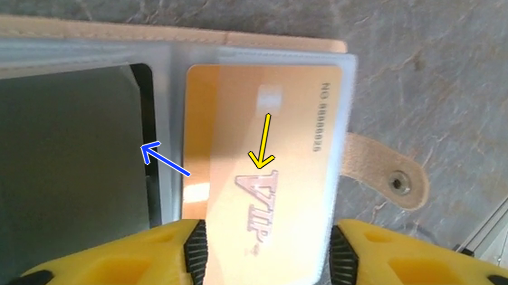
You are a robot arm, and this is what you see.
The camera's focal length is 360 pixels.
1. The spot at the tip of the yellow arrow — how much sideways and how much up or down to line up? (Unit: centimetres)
Left by 0.3 cm, up by 0.3 cm
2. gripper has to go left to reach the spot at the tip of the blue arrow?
Yes
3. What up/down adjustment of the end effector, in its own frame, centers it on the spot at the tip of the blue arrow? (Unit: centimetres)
Up by 1.7 cm
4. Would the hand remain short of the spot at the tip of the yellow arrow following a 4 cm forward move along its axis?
No
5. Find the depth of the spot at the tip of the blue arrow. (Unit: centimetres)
About 10.1 cm
